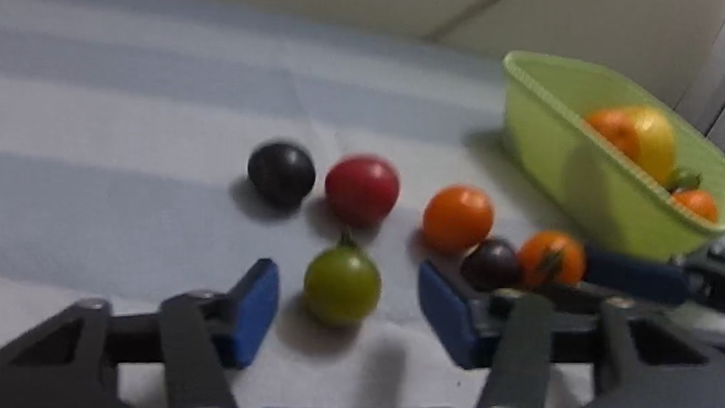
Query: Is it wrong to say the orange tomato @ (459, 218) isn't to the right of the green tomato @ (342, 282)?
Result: yes
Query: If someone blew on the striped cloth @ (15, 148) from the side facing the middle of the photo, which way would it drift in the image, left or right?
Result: left
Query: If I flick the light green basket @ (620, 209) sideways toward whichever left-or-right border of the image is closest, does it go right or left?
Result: right
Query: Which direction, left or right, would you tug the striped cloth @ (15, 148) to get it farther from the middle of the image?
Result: left
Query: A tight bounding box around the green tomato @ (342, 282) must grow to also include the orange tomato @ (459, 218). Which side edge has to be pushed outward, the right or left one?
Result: right
